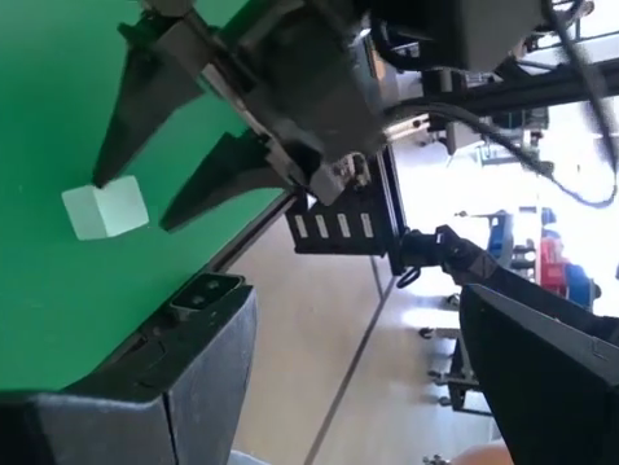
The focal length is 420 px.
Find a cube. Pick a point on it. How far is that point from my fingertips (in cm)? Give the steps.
Where the fingertips would meet: pixel (355, 309), depth ≈ 11.0 cm
Cube: pixel (106, 210), depth ≈ 23.0 cm
Forward = object depth - fingertip depth = 23.0 - 11.0 = 12.0 cm
Right of the fingertips ≈ -12.6 cm
Down from the fingertips ≈ -3.3 cm
Straight-line distance = √(forward² + right² + down²) = √(12.0² + (-12.6)² + (-3.3)²) = 17.7 cm
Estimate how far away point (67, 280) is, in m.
0.24
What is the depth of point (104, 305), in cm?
26.1
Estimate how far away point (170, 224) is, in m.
0.25
